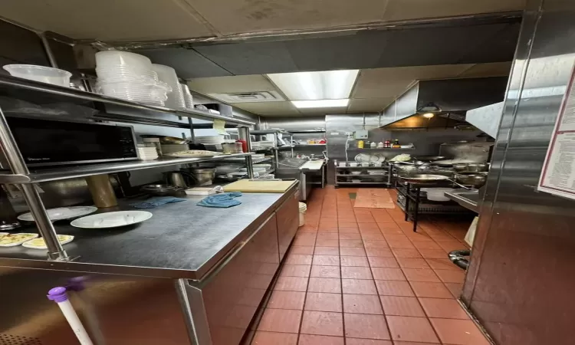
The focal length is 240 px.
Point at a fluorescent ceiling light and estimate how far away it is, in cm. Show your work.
Pixel: (316, 84)
Opposite edges: (275, 84), (354, 83)
Apparent span = sqrt((354 - 275)**2 + (84 - 83)**2) = 79 px
Physical span ~ 63.7 cm
Distance from the camera = focal length * physical span / apparent span = 240 * 63.7 / 79 = 193.5 cm
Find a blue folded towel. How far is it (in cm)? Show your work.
Pixel: (156, 202)
Opposite edges: (130, 205), (184, 198)
Apparent span = sqrt((184 - 130)**2 + (205 - 198)**2) = 54 px
Physical span ~ 25.7 cm
Distance from the camera = focal length * physical span / apparent span = 240 * 25.7 / 54 = 114.2 cm
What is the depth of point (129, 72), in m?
0.862
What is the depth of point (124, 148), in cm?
99.9
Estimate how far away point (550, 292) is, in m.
0.740
